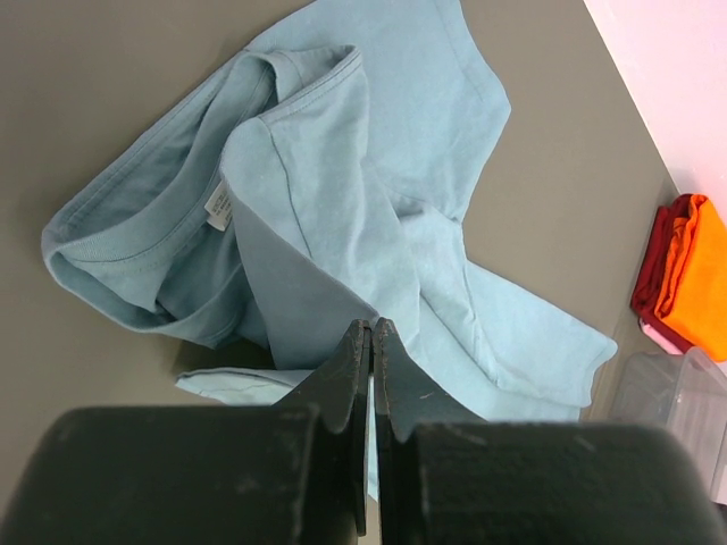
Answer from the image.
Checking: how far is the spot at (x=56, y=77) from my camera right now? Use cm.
22.6 cm

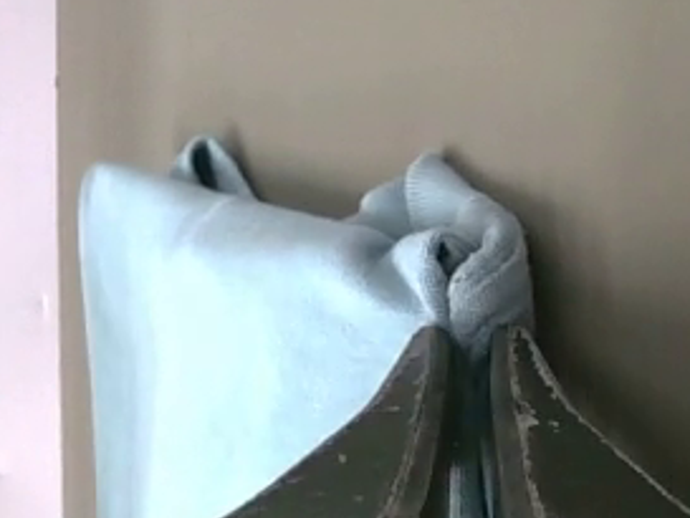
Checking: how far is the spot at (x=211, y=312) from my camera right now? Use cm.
24.1 cm

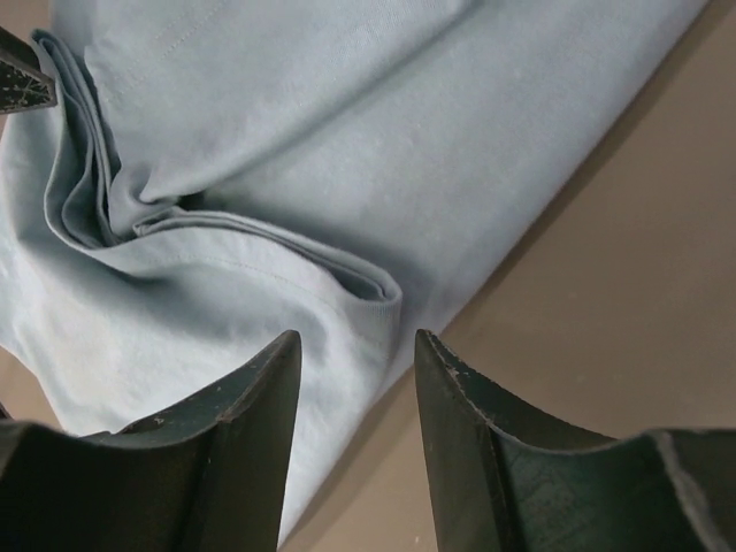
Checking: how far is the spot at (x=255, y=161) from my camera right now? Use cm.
17.9 cm

